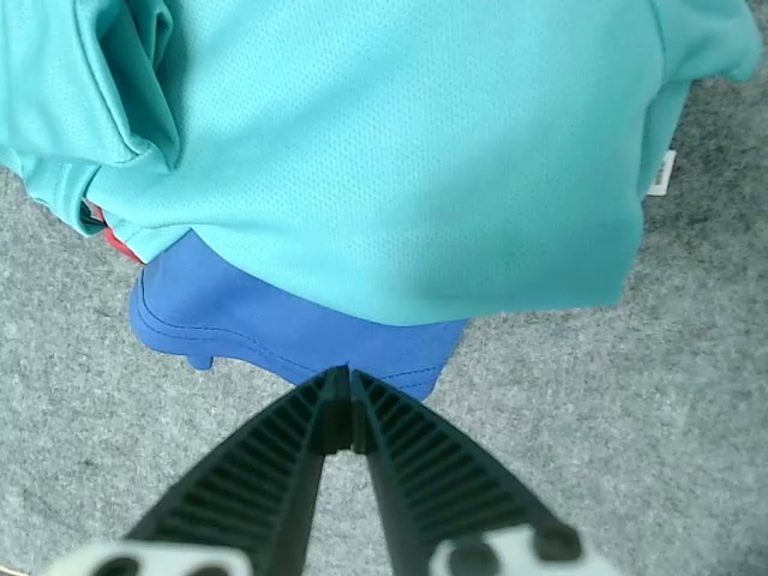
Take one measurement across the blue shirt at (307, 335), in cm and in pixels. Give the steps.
True span ~ 13.0 cm
Edges: (137, 282), (437, 377)
Span in pixels = sqrt((437 - 137)**2 + (377 - 282)**2) = 315 px
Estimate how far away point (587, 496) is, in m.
0.232
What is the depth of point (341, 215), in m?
0.148
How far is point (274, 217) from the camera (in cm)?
15.2
